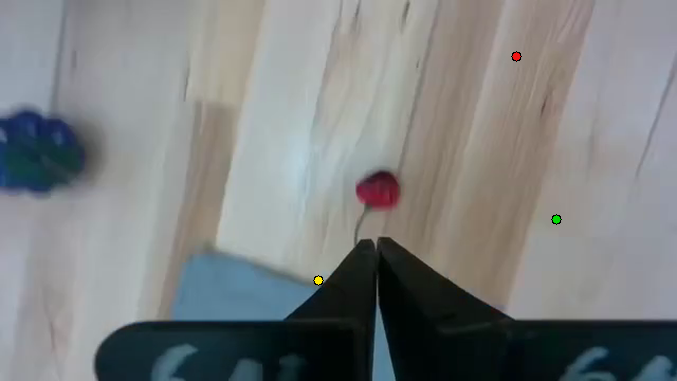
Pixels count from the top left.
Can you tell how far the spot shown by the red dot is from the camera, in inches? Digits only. 7
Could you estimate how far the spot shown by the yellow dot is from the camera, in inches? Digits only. 8
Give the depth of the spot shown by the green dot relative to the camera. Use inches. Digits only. 7
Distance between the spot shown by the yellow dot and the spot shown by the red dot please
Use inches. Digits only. 7
